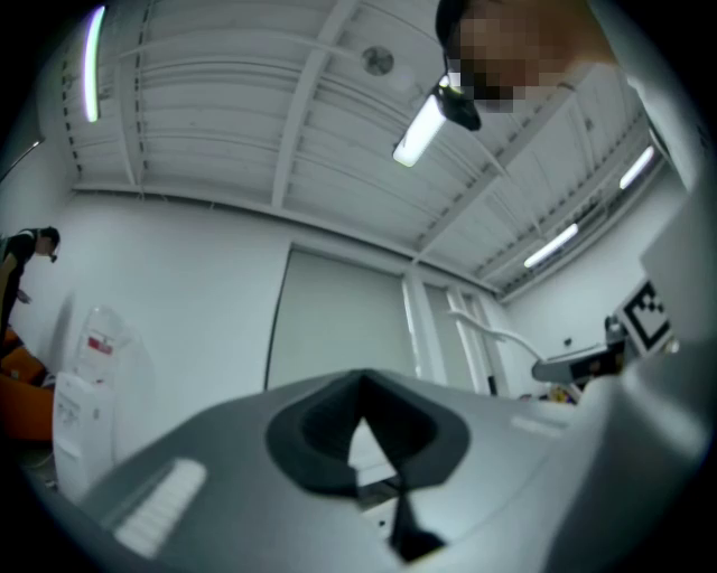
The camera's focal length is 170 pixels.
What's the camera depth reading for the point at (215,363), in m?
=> 0.82 metres.
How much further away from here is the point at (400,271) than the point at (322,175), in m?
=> 0.86 metres.
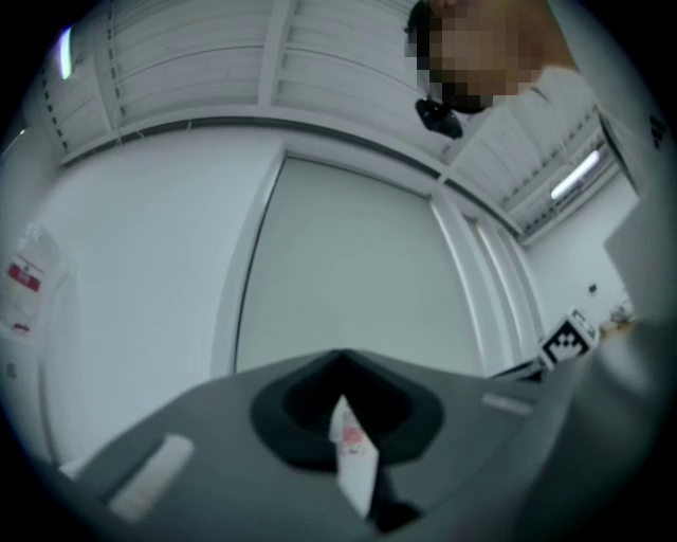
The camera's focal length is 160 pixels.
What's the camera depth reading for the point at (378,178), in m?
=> 1.35 metres.
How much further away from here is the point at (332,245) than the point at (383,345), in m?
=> 0.17 metres.
